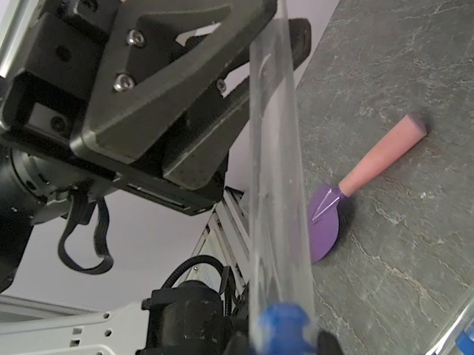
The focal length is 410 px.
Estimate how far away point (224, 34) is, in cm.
13.4
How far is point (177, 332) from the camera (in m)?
0.379
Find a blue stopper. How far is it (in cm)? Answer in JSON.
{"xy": [473, 339], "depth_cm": 27.5}
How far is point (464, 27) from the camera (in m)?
0.390
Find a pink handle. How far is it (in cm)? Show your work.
Location: (409, 130)
Edge pixels: (342, 192), (421, 120)
Span in the image = √((421 − 342)² + (192 − 120)²) = 107 px
Physical span ≈ 10.2 cm
Distance from the camera = focal length × physical span ÷ span in the image = 410 × 10.2 ÷ 107 = 39.1 cm
